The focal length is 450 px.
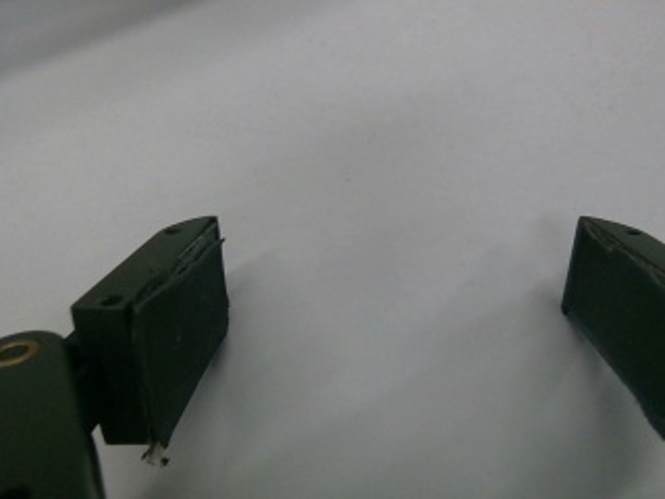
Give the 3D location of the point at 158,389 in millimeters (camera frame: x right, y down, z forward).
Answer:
(-26, 22, 71)

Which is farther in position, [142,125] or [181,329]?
[142,125]

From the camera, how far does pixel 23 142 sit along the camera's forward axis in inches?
5.27

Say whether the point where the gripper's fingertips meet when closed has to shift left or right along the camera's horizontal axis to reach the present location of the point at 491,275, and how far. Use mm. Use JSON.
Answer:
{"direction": "right", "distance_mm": 21}

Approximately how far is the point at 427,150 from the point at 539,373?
65 mm

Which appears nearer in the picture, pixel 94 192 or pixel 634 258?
pixel 634 258

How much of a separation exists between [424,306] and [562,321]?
0.03 m

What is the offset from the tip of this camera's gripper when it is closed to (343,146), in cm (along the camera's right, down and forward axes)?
(-1.5, -3.7, 1.5)

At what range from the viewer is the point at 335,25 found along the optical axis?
0.15 metres

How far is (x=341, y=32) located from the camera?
148 millimetres

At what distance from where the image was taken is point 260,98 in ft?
0.45

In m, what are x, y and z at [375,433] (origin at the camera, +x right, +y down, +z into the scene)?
(0.009, 0.039, 0.095)

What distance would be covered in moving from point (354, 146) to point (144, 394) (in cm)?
8.5

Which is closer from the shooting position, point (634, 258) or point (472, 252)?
point (634, 258)

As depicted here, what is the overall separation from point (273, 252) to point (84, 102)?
0.08 metres

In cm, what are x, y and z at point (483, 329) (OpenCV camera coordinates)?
(3.5, 1.9, 10.3)

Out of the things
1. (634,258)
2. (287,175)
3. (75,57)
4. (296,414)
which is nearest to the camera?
(634,258)

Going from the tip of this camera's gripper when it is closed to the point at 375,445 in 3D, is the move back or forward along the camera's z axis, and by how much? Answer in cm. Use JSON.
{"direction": "back", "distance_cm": 1.8}

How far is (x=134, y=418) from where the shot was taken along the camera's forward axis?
0.07m

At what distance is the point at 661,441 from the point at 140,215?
13.4 cm

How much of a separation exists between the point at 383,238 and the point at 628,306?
57mm

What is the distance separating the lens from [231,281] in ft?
0.37

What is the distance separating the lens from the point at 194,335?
3.24 inches

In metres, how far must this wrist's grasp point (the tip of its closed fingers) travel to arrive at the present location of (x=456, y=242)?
0.02

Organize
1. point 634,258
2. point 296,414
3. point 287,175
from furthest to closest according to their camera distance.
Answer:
point 287,175, point 296,414, point 634,258

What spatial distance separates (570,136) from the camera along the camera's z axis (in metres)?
0.13

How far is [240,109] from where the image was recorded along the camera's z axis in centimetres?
13.5
